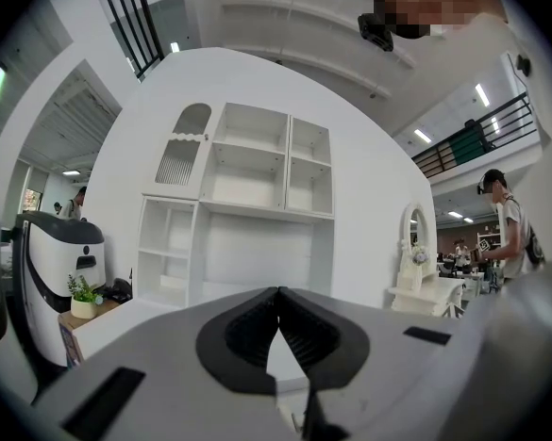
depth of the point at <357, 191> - 42 inches
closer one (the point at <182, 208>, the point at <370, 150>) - the point at <182, 208>
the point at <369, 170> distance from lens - 45 inches
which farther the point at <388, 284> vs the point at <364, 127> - the point at <364, 127>
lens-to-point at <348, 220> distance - 40 inches
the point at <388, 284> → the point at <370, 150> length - 51 inches
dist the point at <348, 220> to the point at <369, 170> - 23 inches
